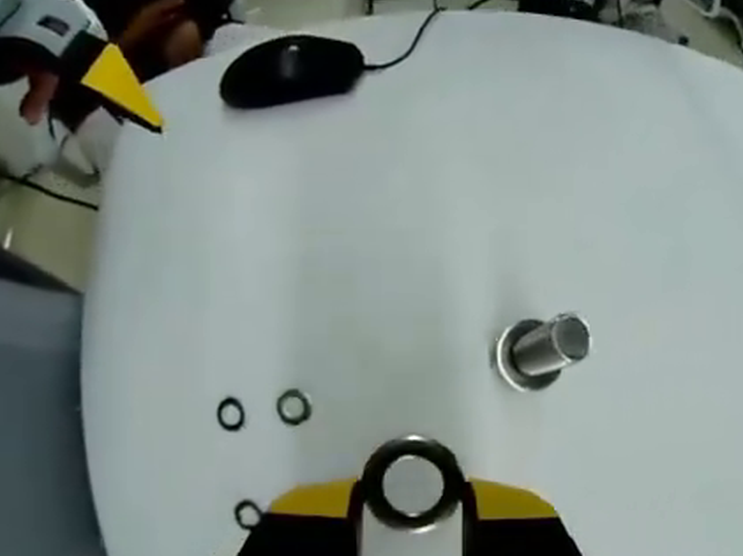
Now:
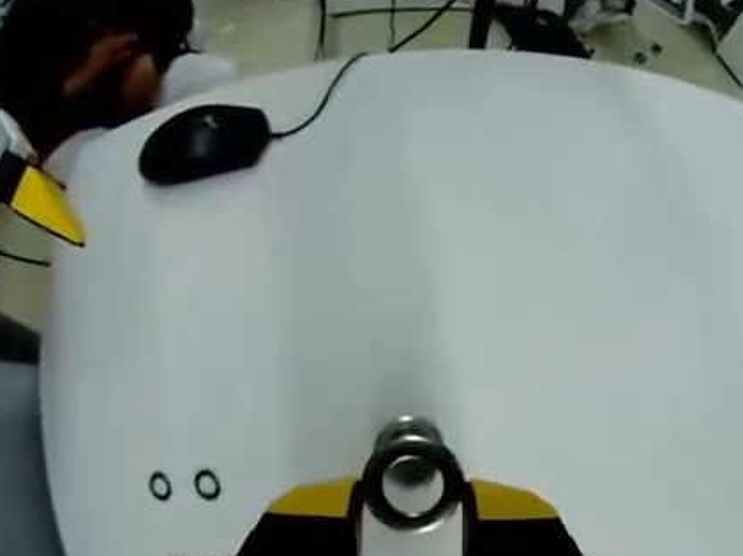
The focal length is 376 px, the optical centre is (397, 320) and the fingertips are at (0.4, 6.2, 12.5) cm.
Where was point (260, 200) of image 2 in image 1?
[344, 131]
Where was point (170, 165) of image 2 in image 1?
[256, 86]
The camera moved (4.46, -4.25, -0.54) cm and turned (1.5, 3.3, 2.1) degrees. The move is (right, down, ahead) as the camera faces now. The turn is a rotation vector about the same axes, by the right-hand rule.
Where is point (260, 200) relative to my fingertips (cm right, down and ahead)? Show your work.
Same point in image 1: (344, 131)
Lens distortion: too large to triangulate
Depth: about 22.7 cm
Right of the camera: about -9.0 cm
Down from the camera: about -7.9 cm
From the fingertips = (right, down, depth) - fingertips = (-9.0, -7.9, 22.7) - (0.4, 6.2, 12.5) = (-9.4, -14.1, 10.2) cm
If I closed now, would that point be between the fingertips? no
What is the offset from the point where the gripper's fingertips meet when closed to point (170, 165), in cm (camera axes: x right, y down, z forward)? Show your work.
Same point in image 1: (256, 86)
Lens distortion: too large to triangulate
Depth: about 21.5 cm
Right of the camera: about -16.2 cm
Down from the camera: about -11.0 cm
From the fingertips = (right, down, depth) - fingertips = (-16.2, -11.0, 21.5) - (0.4, 6.2, 12.5) = (-16.6, -17.2, 9.0) cm
If I closed now, would that point be between the fingertips? no
